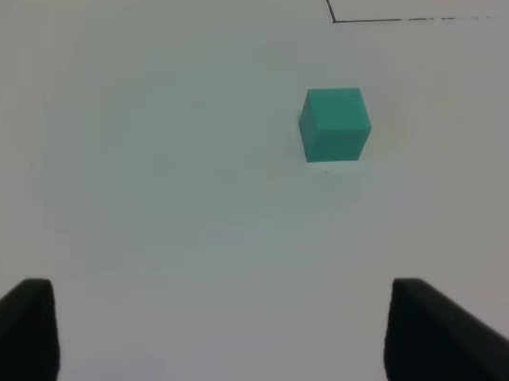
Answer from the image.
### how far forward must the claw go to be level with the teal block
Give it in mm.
282 mm

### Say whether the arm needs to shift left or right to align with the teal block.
right

